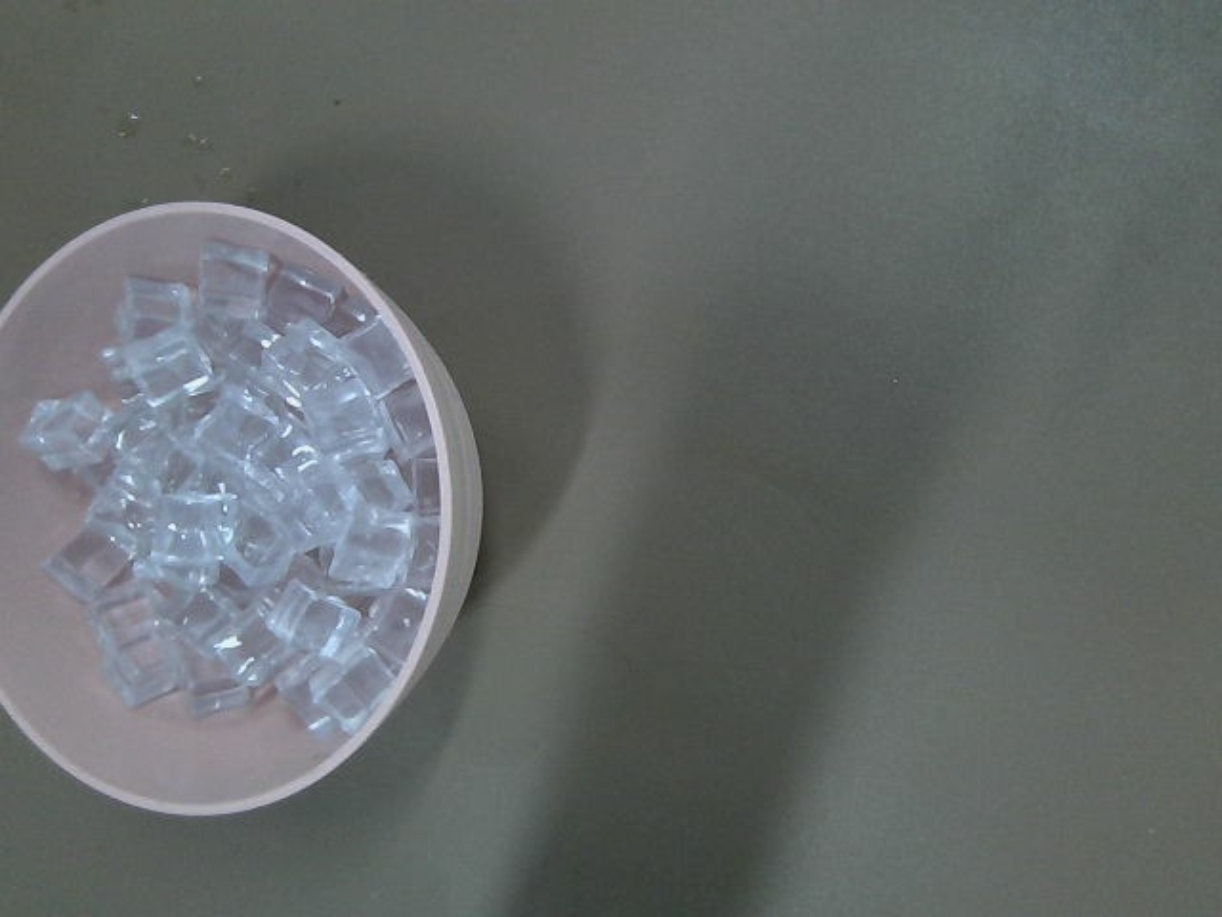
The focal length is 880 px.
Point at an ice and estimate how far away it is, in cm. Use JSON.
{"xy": [90, 562], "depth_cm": 33.9}
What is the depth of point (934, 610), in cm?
31.2
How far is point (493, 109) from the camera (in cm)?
36.2
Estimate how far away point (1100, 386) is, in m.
0.299
